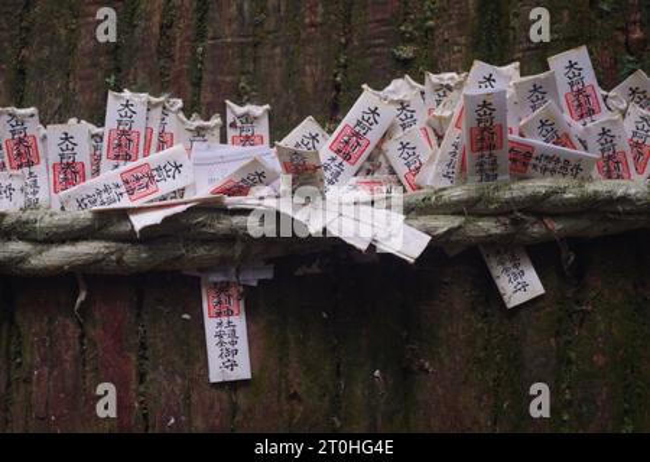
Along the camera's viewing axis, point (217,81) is 1.24 m out.
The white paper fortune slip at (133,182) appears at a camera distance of 1.20 m.
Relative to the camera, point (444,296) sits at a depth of 1.21 m.
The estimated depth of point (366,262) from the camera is 1.21 m.
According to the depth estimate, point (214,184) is 1.20 m from the camera.
